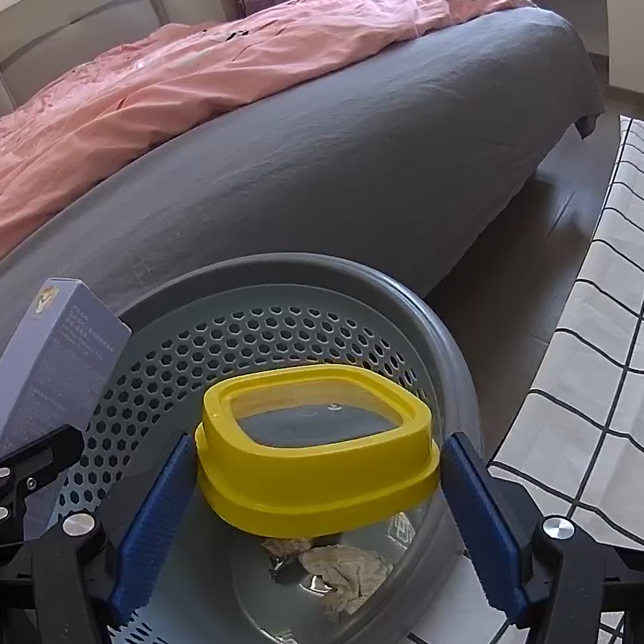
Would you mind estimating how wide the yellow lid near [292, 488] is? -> 6.1cm
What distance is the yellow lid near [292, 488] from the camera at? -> 9.9cm
